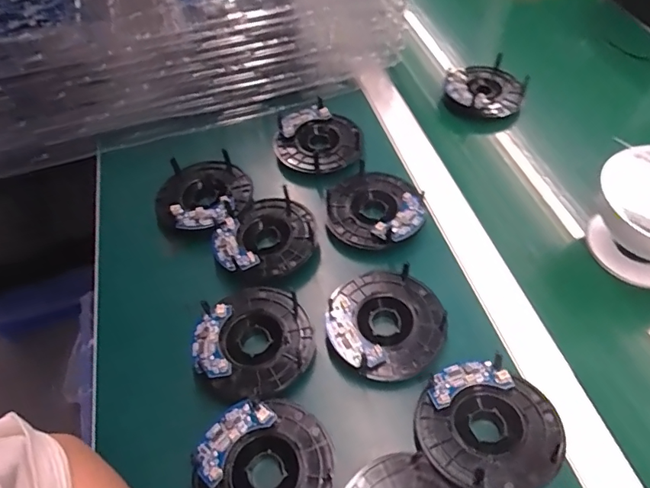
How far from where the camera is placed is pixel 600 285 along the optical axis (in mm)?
501

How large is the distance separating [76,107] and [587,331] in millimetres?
611

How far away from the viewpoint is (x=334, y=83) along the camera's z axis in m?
0.61

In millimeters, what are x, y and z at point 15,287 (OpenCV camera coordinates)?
(-665, 93, 1009)

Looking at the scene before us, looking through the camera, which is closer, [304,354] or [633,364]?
[304,354]

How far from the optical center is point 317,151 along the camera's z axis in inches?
21.14

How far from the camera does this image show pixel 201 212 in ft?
1.54

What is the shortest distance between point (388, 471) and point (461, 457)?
0.172 ft

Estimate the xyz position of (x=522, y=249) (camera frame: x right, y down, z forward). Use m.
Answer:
(0.231, 0.007, 0.548)

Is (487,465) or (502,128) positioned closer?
(487,465)

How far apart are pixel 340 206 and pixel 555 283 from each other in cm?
26.0

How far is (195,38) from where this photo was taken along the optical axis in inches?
20.01

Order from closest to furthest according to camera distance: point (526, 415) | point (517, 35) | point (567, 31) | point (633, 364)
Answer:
1. point (526, 415)
2. point (633, 364)
3. point (567, 31)
4. point (517, 35)

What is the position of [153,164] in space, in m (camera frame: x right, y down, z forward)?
(-0.212, -0.099, 0.581)

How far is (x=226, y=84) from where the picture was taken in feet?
1.84

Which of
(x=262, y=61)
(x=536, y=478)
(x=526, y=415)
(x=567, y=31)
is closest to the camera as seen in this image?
(x=536, y=478)

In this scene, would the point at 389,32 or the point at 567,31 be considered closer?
the point at 389,32

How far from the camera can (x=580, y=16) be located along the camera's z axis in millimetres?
782

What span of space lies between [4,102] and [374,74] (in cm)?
43.7

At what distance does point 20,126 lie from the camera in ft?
1.73

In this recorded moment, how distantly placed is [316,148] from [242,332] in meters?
0.24

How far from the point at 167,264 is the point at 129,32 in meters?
0.25

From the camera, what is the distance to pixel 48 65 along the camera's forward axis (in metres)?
0.49
